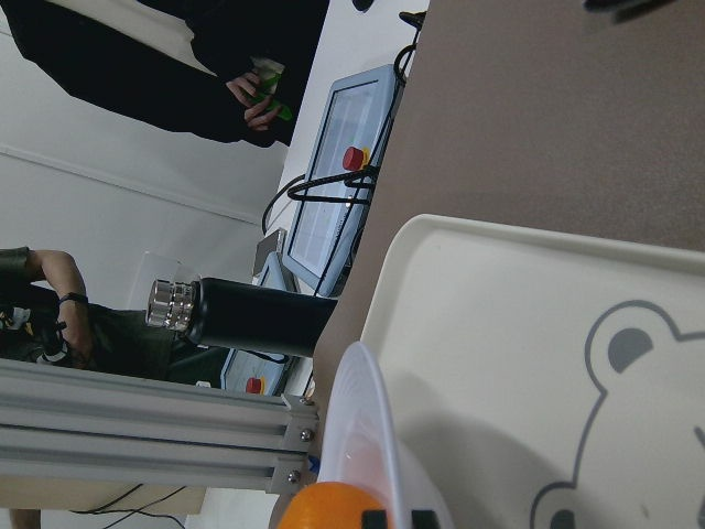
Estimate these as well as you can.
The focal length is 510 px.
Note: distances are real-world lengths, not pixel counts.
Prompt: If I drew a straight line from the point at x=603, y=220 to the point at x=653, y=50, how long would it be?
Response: Best guess: 2.8 inches.

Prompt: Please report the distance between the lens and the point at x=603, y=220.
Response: Maybe 8.0 inches.

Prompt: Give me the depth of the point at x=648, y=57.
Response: 7.9 inches, roughly.

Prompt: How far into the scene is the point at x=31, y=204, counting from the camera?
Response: I'd say 72.0 inches.

